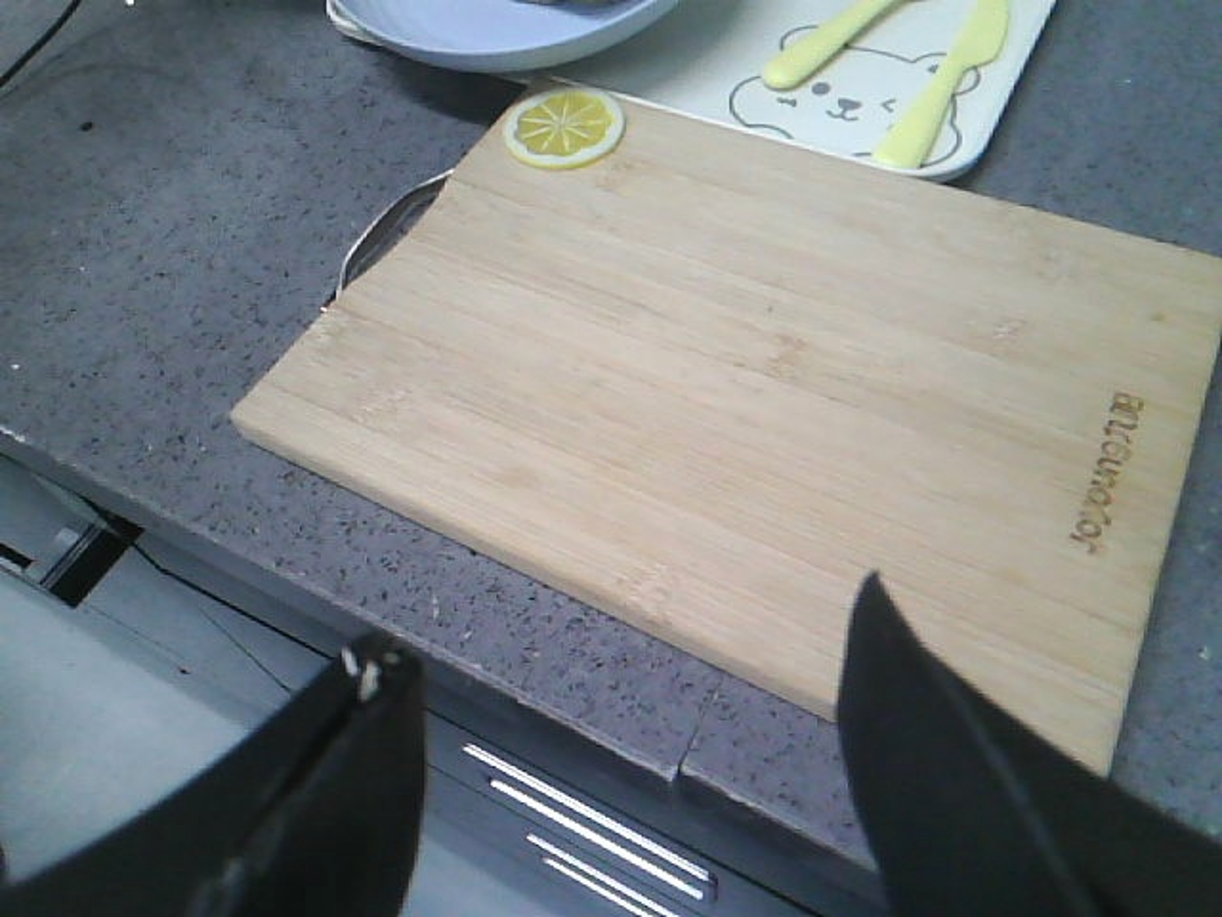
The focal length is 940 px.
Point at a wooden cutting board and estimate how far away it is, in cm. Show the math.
Pixel: (715, 373)
Edges: (336, 304), (1170, 526)
Size in pixels = √((1170 - 336)² + (526 - 304)²) = 863 px
True size ≈ 32.6 cm
Distance = focal length × true size / size in pixels = 940 × 32.6 / 863 = 35.5 cm
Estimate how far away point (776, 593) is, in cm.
31.3
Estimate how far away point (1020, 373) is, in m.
0.354
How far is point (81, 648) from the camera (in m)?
1.283
